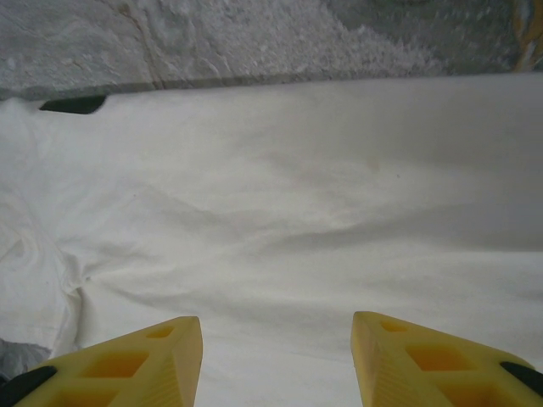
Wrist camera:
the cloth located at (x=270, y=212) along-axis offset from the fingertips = 8.5 centimeters
